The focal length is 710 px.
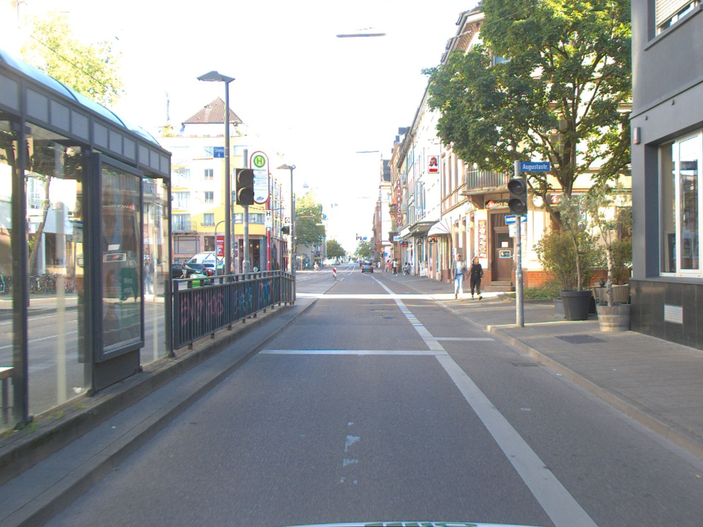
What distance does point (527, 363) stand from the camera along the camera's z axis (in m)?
10.5

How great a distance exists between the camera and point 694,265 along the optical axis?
11.5 m

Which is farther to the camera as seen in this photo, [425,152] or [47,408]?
[425,152]

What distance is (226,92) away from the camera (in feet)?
43.7

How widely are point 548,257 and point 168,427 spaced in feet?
45.0

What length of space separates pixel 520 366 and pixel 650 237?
4.50 metres

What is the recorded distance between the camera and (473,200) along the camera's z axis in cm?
3135

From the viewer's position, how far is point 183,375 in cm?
863

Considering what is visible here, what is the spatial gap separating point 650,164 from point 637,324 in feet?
9.52

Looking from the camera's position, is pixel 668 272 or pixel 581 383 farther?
pixel 668 272

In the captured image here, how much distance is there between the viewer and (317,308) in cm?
2229

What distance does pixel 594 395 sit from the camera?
805 cm

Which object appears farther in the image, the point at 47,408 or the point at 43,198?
the point at 43,198

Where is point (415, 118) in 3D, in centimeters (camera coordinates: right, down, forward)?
(563, -1219, 6218)

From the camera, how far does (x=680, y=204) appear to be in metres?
12.0

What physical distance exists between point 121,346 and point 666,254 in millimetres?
9922

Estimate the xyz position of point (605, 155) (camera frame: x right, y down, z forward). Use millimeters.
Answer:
(9327, -3778, 25637)

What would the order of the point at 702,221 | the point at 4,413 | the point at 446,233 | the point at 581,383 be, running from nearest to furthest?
the point at 4,413
the point at 581,383
the point at 702,221
the point at 446,233

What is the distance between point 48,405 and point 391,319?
41.5 ft

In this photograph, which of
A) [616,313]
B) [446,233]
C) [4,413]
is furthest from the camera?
[446,233]

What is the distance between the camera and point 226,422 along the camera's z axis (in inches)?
265

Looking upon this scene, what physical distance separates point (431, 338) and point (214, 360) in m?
5.12

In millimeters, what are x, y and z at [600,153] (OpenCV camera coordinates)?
(9611, -4027, 26963)
